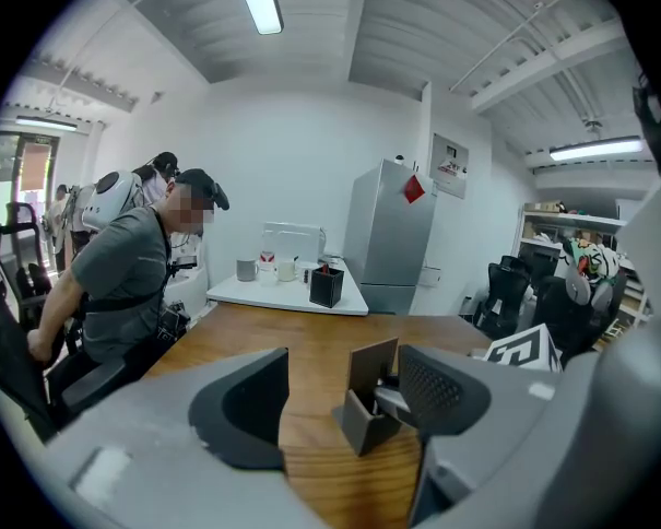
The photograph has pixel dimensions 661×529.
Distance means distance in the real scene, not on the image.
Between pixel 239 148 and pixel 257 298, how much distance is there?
5.237ft

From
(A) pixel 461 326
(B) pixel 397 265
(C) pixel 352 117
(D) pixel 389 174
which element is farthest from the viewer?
(C) pixel 352 117

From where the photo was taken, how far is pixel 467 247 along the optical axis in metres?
1.420

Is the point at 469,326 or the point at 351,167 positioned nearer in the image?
the point at 469,326

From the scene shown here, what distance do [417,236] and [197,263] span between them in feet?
6.488

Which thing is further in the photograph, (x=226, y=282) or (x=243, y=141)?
(x=243, y=141)

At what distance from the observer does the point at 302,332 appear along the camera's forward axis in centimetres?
43.9

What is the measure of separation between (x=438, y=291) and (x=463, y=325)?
3.731 feet

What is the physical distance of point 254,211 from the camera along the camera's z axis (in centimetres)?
147.4

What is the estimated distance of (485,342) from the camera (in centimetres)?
42.6

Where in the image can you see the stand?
(368,406)

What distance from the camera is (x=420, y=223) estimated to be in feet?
3.397

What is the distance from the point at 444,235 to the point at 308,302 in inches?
58.41

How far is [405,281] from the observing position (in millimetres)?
1135

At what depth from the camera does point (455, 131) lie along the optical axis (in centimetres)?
112.1

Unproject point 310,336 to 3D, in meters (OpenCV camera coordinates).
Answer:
(-0.055, 0.196, 0.430)

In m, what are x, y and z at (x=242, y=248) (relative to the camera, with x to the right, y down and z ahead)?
(-0.891, -0.159, 1.561)

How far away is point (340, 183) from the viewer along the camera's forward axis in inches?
56.11
